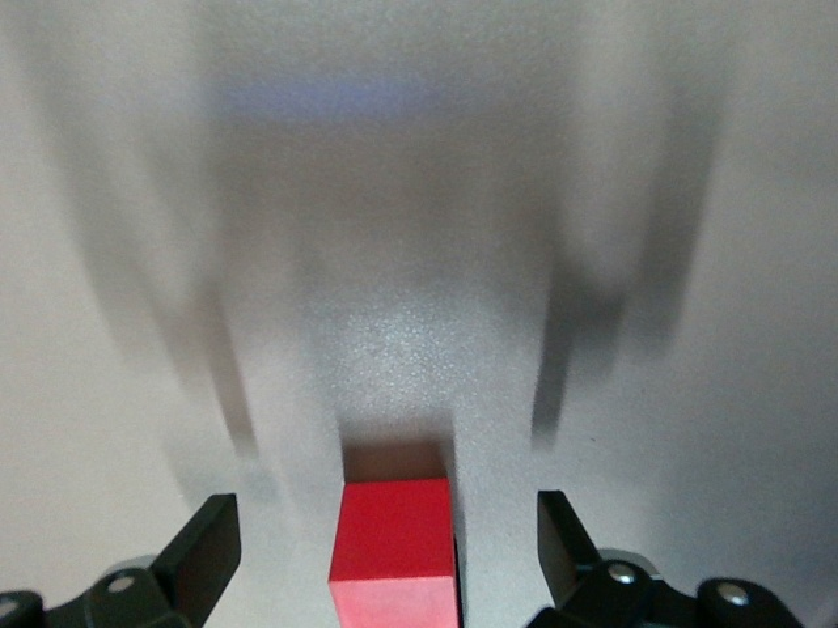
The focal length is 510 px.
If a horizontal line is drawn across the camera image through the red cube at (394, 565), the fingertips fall above it.
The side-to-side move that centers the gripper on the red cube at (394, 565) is 0.3 centimetres to the right.
